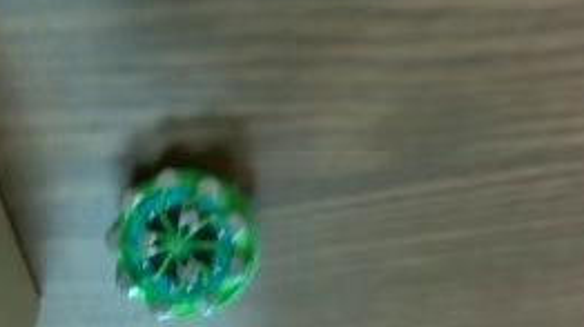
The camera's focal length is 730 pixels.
**distance camera the spot at pixel (527, 230)
[A] 31.0 cm [B] 15.5 cm [C] 21.9 cm**
[A]

**How far is the spot at pixel (397, 294) from the spot at pixel (235, 132)?
[A] 10.3 cm [B] 6.2 cm**
[A]

**Please determine how far apart the spot at pixel (368, 276) and the spot at pixel (422, 241) are.
[A] 2.6 cm [B] 4.5 cm**
[A]

**How far back from the lens is the spot at pixel (368, 276)?
[A] 61.5 cm [B] 30.8 cm [C] 122.4 cm**
[B]

**how far the spot at pixel (527, 230) from the spot at pixel (65, 5)
[A] 20.2 cm [B] 45.0 cm [C] 30.1 cm**
[A]

**What's the camera depth reading for the spot at pixel (65, 5)?
[A] 48.9 cm [B] 23.5 cm [C] 11.3 cm**
[B]

**i need the depth for the spot at pixel (422, 241)
[A] 30.4 cm [B] 17.2 cm [C] 53.8 cm [D] 95.2 cm**
[A]

**The spot at pixel (413, 207) — depth?
[A] 14.7 cm [B] 29.6 cm [C] 20.9 cm [D] 42.0 cm**
[B]

